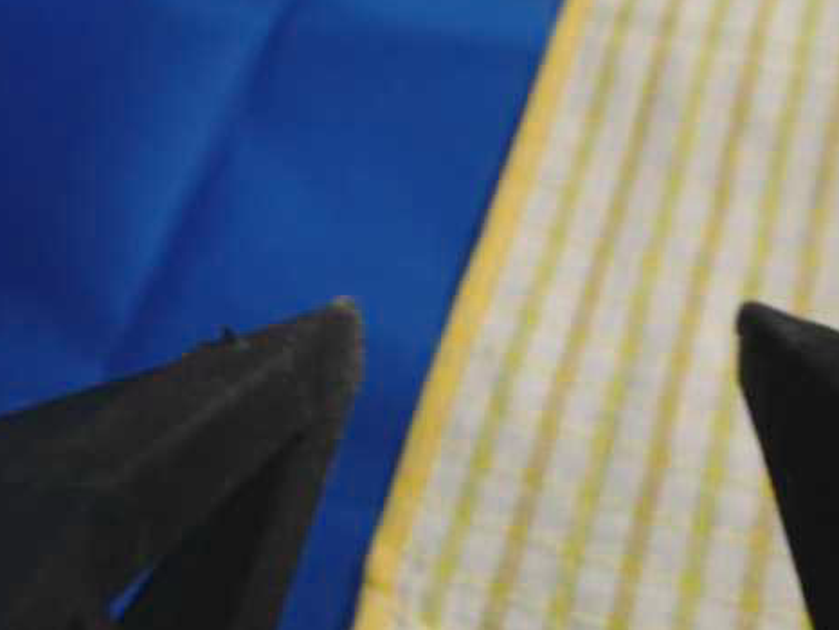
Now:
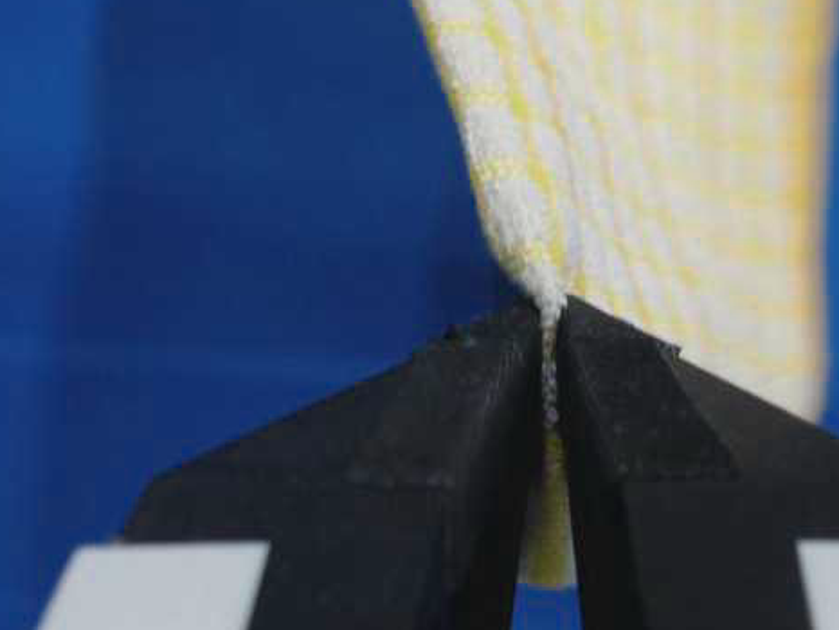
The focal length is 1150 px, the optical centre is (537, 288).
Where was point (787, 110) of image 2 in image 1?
out of view
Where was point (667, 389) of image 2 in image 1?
on the gripper
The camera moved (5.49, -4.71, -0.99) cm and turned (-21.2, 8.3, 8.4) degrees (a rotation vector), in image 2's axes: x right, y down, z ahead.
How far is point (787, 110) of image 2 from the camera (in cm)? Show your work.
Match in image 1: out of view, so can't triangulate
Depth ≈ 27.5 cm
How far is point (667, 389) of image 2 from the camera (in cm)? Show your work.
Match in image 1: it moves with the camera, so can't triangulate
Depth ≈ 10.4 cm
